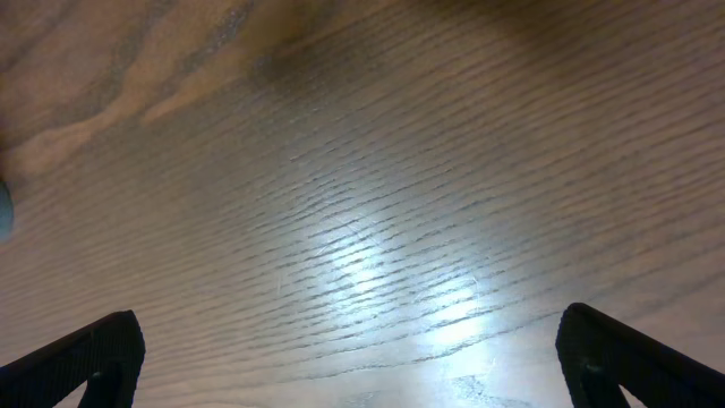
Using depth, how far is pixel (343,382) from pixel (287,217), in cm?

10.6

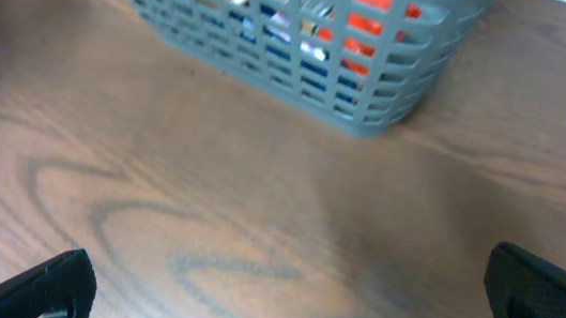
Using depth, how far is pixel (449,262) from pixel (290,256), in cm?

14.7

